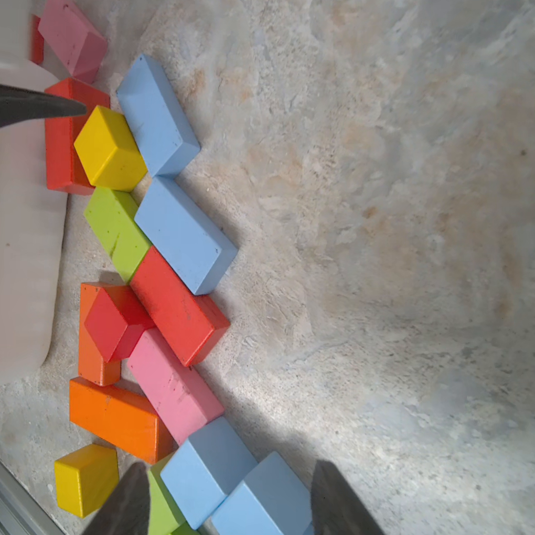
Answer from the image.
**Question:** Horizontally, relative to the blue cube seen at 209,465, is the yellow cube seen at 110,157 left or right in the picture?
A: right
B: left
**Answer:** B

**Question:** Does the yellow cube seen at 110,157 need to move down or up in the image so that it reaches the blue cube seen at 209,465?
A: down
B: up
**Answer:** A

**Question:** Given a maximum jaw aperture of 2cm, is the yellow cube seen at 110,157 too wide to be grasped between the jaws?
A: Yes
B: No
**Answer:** A

